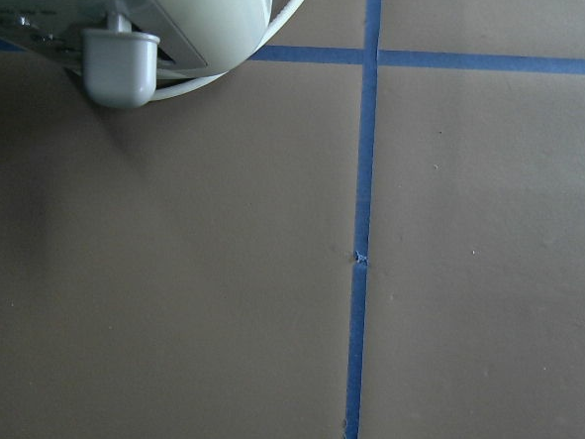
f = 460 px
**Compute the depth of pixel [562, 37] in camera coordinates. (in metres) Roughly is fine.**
Approximately 0.30 metres.

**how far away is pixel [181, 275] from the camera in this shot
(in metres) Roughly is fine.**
Roughly 0.31 metres.

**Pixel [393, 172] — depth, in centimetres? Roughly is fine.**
Around 31 centimetres.

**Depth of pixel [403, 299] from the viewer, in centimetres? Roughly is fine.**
Close to 32 centimetres.

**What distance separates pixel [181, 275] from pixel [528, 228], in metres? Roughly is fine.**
They're about 0.24 metres apart.

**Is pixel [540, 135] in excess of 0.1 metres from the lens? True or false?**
True.

